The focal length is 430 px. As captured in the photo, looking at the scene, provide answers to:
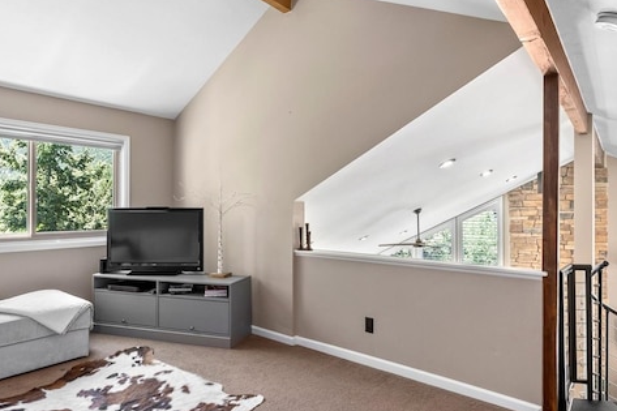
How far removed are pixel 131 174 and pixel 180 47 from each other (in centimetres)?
156

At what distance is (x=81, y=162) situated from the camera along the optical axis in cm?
459

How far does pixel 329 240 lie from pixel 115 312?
2382 millimetres

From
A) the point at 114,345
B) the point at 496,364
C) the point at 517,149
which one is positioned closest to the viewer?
the point at 496,364

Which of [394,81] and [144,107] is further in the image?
[144,107]

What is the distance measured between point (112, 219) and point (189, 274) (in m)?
0.92

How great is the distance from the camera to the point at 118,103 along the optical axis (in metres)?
4.63

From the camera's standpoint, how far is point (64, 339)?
3.49m

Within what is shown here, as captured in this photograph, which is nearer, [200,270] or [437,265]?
[437,265]

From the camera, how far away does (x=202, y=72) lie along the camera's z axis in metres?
4.55

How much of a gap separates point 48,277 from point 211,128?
2.20 meters

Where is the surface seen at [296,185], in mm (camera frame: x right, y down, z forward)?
(-105, -178, 3896)

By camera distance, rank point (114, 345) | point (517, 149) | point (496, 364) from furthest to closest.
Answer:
point (517, 149) → point (114, 345) → point (496, 364)

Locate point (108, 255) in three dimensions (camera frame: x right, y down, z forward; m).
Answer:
(-1.96, 0.49, 4.22)

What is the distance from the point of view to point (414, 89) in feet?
10.3

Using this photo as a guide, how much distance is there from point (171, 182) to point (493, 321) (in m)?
3.87

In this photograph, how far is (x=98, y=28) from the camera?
11.8ft

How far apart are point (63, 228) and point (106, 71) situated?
1677 mm

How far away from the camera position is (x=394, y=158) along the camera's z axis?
375cm

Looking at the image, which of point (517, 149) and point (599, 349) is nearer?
point (599, 349)

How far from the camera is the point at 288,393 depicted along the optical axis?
297 centimetres

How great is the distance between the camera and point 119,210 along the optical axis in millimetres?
4198

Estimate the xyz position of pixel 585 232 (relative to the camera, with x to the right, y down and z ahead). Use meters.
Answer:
(2.51, 0.25, 3.90)
